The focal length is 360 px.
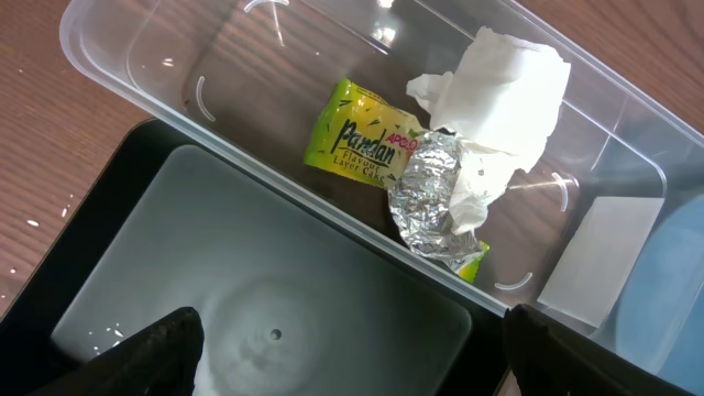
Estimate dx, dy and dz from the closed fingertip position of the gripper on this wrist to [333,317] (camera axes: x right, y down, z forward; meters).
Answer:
(-0.014, 0.049, 0.154)

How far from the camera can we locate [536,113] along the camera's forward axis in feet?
0.687

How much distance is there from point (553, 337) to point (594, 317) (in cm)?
17.8

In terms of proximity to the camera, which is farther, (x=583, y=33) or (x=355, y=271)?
(x=583, y=33)

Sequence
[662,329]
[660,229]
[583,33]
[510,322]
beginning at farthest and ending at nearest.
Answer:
[583,33], [660,229], [662,329], [510,322]

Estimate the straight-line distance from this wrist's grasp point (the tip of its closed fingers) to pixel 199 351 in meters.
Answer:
0.042

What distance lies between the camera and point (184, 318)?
8.6 centimetres

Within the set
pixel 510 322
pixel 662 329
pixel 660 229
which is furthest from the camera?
pixel 660 229

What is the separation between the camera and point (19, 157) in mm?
225

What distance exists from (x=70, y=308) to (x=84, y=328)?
0.050 feet

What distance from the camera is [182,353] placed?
0.278 feet

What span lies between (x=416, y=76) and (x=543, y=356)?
0.221 m

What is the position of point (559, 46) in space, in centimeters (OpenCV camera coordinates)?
(9.9, -7.4, 17.2)

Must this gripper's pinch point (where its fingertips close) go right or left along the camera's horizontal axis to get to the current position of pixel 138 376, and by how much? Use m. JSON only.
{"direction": "left", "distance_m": 0.041}

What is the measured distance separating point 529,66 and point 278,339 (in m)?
0.224

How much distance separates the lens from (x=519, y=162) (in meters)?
0.241

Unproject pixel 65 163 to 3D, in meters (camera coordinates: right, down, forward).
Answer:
(-0.187, -0.023, 0.228)

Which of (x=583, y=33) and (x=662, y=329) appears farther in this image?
(x=583, y=33)

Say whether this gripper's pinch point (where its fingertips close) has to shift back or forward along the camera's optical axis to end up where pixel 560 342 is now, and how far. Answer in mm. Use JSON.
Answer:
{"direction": "back", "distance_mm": 23}

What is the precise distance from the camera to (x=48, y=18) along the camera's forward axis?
229 millimetres

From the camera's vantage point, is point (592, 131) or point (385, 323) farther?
point (385, 323)

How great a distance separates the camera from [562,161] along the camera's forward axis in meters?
0.273

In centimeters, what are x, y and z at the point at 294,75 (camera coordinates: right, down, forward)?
(-4.2, -8.6, 24.8)

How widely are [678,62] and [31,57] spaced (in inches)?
19.00

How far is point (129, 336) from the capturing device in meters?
0.230

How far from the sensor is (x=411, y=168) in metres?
0.235

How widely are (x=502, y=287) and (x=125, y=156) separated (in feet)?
0.875
